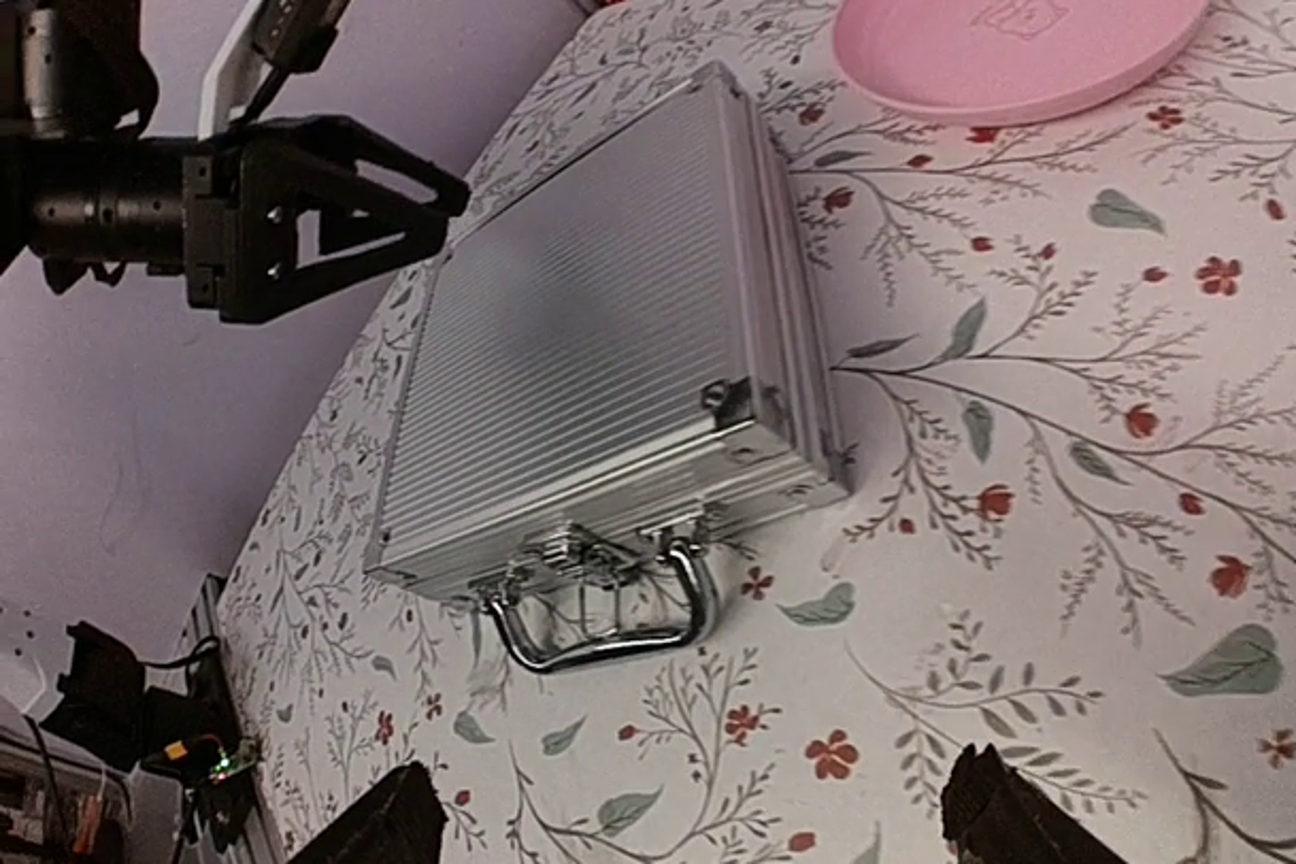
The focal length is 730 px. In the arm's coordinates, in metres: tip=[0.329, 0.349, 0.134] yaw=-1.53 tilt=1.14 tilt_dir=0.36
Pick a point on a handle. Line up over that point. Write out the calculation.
Handle: at (677, 554)
Where the gripper would land: (948, 815)
Offset right in the image ≈ -0.072 m
Offset up in the image ≈ 0.095 m
Image right, in the arm's axes = (cos(yaw), sin(yaw)) = (cos(-1.53), sin(-1.53)) = (0.041, -0.999)
Image up, in the arm's axes = (-sin(yaw), cos(yaw)) = (0.999, 0.041)
Move = offset right × image right + offset up × image up = -0.072 × (0.041, -0.999) + 0.095 × (0.999, 0.041) = (0.092, 0.076) m
Goal = tip + move = (0.329, 0.349) + (0.092, 0.076) = (0.421, 0.425) m
Distance to move = √(0.092² + 0.076²) = 0.119 m
Lined up before moving (within 0.02 m)? 0.119 ≥ 0.02, so no
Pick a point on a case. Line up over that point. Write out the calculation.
Case: at (618, 401)
Where the gripper would land: (948, 815)
Offset right in the image ≈ -0.068 m
Offset up in the image ≈ 0.137 m
Image right, in the arm's axes = (cos(yaw), sin(yaw)) = (cos(-1.53), sin(-1.53)) = (0.041, -0.999)
Image up, in the arm's axes = (-sin(yaw), cos(yaw)) = (0.999, 0.041)
Move = offset right × image right + offset up × image up = -0.068 × (0.041, -0.999) + 0.137 × (0.999, 0.041) = (0.134, 0.074) m
Goal = tip + move = (0.329, 0.349) + (0.134, 0.074) = (0.463, 0.423) m
Distance to move = √(0.134² + 0.074²) = 0.153 m
Lined up before moving (within 0.02 m)? 0.153 ≥ 0.02, so no
